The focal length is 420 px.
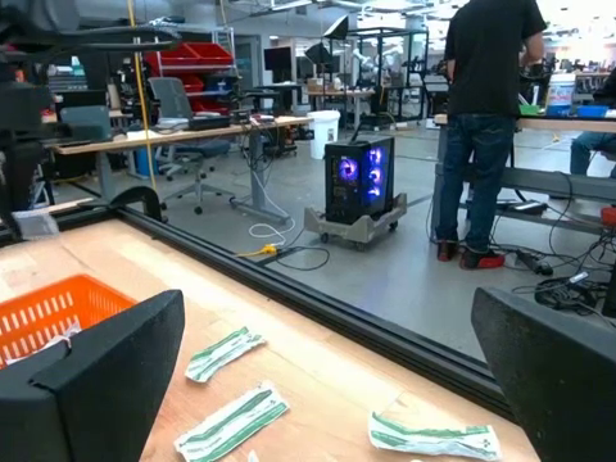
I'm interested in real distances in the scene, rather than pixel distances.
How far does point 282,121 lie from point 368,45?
2.29 metres

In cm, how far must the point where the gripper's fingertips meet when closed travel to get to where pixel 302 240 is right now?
237.0

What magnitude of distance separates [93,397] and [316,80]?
4.29m

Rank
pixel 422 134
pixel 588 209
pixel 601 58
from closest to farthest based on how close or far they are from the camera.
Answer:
pixel 588 209 → pixel 601 58 → pixel 422 134

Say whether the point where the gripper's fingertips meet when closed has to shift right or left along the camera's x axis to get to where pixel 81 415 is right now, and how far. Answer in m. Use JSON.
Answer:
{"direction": "left", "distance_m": 0.039}

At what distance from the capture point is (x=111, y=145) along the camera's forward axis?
1891 mm

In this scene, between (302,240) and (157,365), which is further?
(302,240)

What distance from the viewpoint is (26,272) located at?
20.53 inches

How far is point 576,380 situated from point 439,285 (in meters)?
1.93

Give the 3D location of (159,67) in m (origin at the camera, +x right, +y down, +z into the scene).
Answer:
(-1.249, -1.378, 3.418)

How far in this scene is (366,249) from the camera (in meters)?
2.32

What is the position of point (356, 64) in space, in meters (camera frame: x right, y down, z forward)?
(0.485, -1.699, 4.271)

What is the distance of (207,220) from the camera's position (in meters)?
2.85

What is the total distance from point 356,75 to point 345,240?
8.151 feet

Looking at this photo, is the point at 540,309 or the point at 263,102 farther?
the point at 263,102

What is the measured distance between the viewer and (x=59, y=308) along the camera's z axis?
38.4 cm

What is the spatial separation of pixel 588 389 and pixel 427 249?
7.563 feet

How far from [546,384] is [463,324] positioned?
166.4 centimetres

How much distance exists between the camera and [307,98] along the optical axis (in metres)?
4.16

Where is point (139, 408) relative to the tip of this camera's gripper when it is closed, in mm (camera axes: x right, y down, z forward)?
(-38, 16, -29)

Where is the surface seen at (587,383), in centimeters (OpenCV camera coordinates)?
(4.8, 2.6, 7.3)

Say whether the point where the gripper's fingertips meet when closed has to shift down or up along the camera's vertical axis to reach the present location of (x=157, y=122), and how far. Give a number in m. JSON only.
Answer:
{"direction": "up", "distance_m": 0.696}

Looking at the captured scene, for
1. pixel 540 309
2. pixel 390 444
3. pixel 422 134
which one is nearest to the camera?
pixel 540 309

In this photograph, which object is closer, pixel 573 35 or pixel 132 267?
pixel 132 267

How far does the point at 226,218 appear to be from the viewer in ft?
9.40

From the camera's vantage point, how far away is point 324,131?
3464 millimetres

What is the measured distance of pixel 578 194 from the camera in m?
1.78
